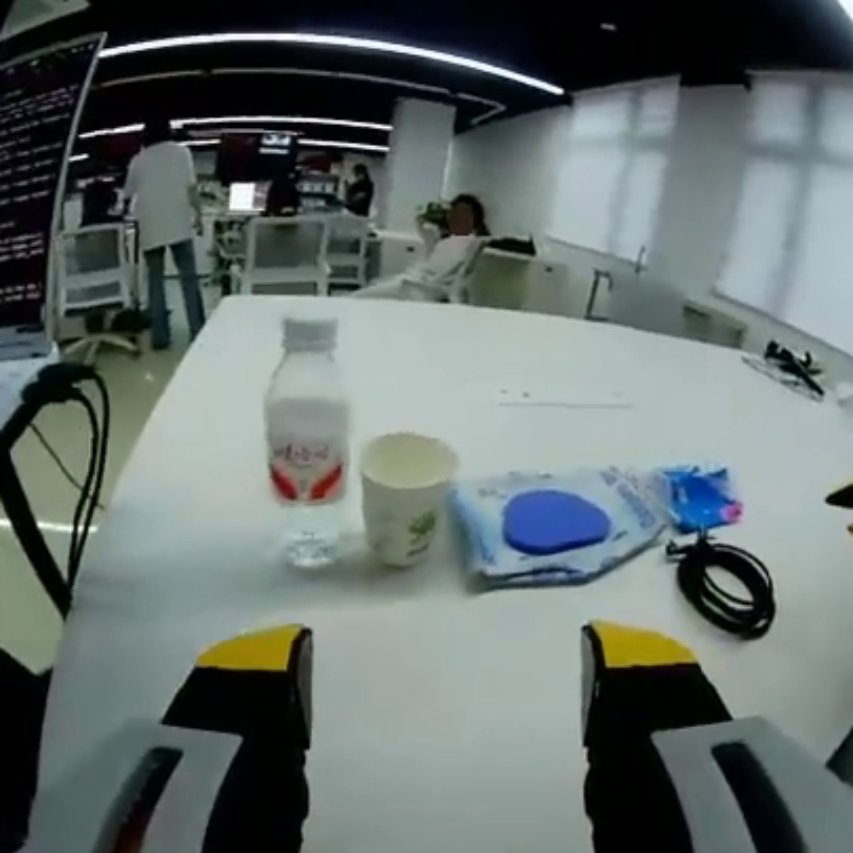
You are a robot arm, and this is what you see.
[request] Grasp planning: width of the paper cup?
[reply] 0.058 m
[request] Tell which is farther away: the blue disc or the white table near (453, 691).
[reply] the blue disc
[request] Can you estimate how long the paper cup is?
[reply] 0.100 m
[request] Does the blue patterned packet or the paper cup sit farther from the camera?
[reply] the blue patterned packet
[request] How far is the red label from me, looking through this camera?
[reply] 0.254 m
